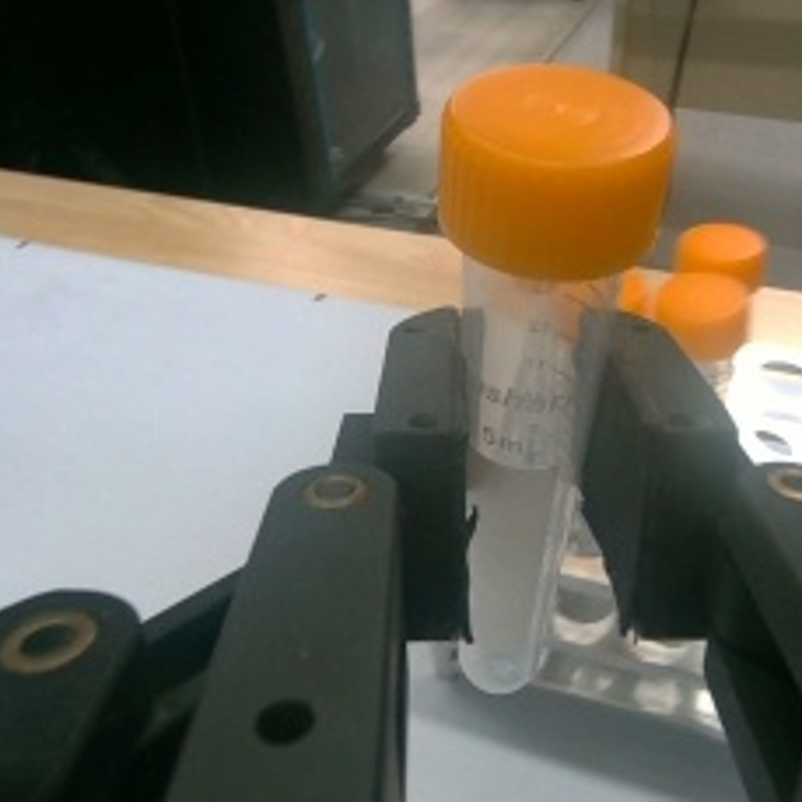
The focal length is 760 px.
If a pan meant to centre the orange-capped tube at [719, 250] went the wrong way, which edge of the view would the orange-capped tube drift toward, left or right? right
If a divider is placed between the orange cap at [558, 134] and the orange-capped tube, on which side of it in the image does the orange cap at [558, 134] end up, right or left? left
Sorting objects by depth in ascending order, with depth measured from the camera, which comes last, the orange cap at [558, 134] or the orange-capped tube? the orange-capped tube
